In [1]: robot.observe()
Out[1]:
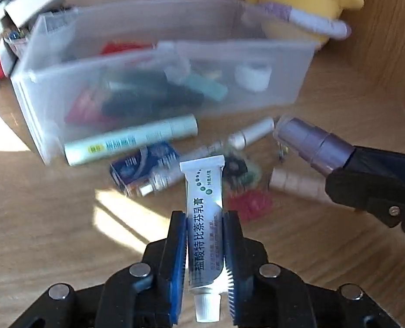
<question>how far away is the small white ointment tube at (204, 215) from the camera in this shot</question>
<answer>approx. 5 inches</answer>
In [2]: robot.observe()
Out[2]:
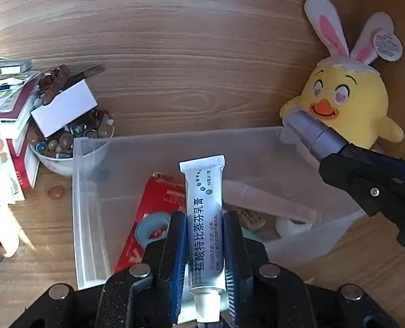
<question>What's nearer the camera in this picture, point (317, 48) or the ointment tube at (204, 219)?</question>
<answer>the ointment tube at (204, 219)</answer>
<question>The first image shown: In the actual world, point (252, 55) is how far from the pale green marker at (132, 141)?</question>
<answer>approx. 5 inches</answer>
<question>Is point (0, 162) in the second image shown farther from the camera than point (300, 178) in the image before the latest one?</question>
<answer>yes</answer>
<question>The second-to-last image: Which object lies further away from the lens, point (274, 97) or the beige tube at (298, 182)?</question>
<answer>point (274, 97)</answer>
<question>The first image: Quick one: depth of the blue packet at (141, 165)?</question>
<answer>approx. 7 inches</answer>
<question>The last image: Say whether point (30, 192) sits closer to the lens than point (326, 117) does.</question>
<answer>yes</answer>
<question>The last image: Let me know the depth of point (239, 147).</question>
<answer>approx. 13 inches</answer>
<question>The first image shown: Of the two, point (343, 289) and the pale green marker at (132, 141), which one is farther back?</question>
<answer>the pale green marker at (132, 141)</answer>
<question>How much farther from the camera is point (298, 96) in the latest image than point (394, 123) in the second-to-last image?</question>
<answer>6 inches</answer>
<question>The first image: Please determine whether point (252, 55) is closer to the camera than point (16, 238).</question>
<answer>no</answer>
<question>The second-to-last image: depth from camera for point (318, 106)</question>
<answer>approx. 11 inches</answer>
